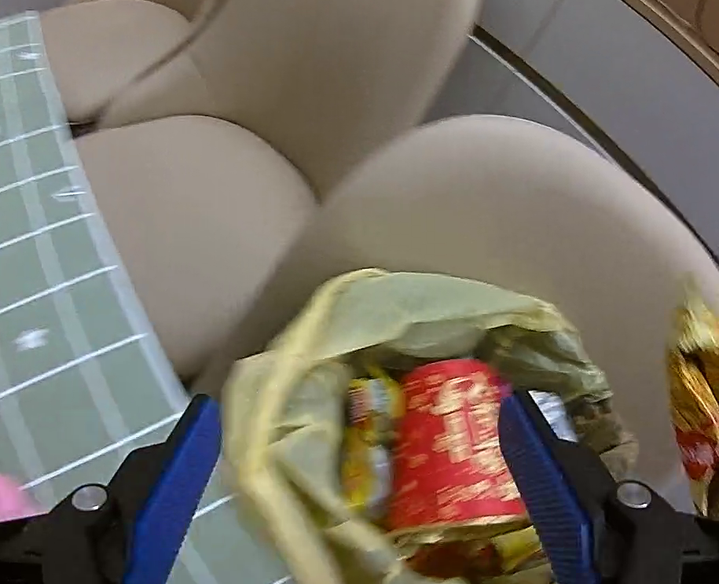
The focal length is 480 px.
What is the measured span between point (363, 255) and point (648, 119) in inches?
20.00

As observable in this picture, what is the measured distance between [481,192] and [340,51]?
0.470m

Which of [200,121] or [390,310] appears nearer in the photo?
[390,310]

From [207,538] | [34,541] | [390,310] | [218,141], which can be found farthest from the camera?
[218,141]

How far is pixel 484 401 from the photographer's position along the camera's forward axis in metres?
0.226

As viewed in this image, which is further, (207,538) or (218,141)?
(218,141)

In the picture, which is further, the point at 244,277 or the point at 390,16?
the point at 244,277

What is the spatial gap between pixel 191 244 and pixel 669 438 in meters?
0.645

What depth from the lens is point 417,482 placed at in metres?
0.209

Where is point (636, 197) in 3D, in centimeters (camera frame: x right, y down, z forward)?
(19.4, -6.5, 29.2)

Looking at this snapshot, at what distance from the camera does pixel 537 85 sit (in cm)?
65.0

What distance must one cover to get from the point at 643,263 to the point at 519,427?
25.9cm

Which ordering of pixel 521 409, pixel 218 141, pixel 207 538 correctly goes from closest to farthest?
pixel 521 409
pixel 207 538
pixel 218 141

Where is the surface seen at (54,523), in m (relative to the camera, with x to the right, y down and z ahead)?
(-0.052, 0.040, 0.064)

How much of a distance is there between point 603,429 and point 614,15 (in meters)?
0.550

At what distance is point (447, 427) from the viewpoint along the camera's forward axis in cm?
21.8

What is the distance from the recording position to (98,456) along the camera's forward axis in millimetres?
198

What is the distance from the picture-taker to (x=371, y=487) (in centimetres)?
23.8

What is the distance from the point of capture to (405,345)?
0.281 metres

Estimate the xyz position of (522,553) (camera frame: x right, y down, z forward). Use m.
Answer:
(0.096, 0.155, 0.244)

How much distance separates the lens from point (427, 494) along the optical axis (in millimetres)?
202

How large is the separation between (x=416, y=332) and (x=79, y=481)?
200 mm

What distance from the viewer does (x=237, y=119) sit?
839 millimetres
